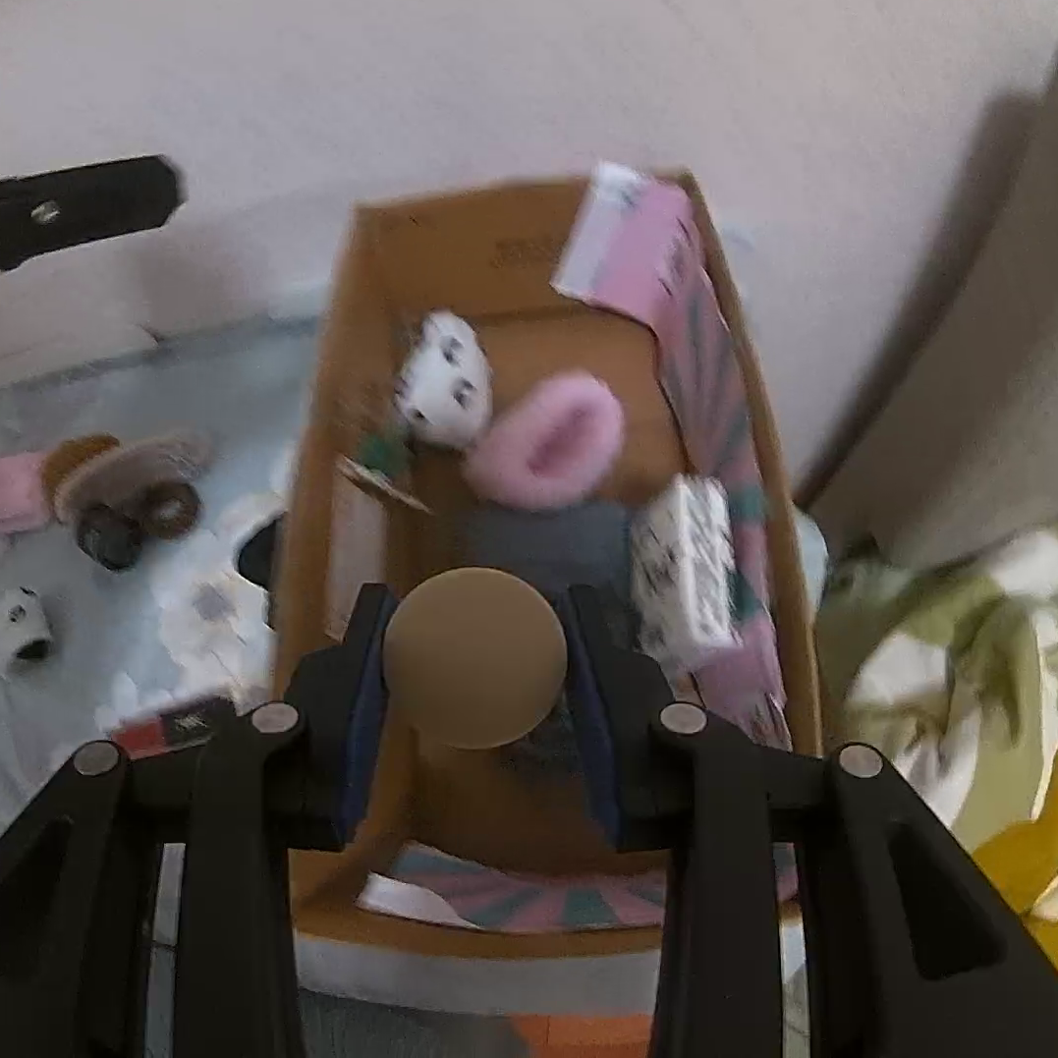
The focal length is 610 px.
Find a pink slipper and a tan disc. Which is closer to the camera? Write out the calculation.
Pink slipper: pixel (551, 448), depth ≈ 26.1 cm
Tan disc: pixel (474, 642), depth ≈ 9.8 cm
Comparison: 9.8 < 26.1
Closer: tan disc
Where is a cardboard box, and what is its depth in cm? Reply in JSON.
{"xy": [480, 252], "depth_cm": 30.8}
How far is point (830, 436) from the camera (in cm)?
50.2
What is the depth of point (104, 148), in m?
0.25
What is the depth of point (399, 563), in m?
0.26
